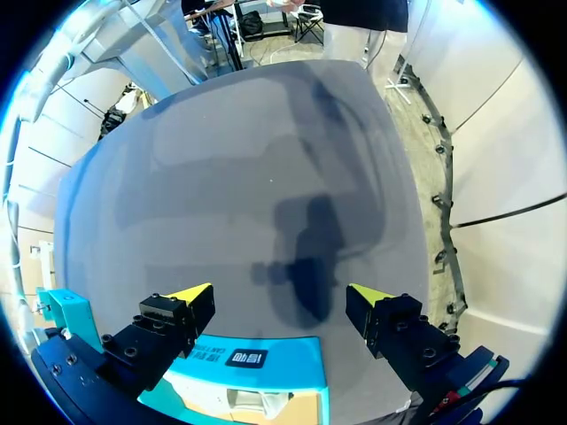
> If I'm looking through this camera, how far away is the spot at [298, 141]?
About 34.2 cm
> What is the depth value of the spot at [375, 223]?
About 30.2 cm
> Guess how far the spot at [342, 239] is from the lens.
About 30.4 cm
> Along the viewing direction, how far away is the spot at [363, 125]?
About 33.6 cm
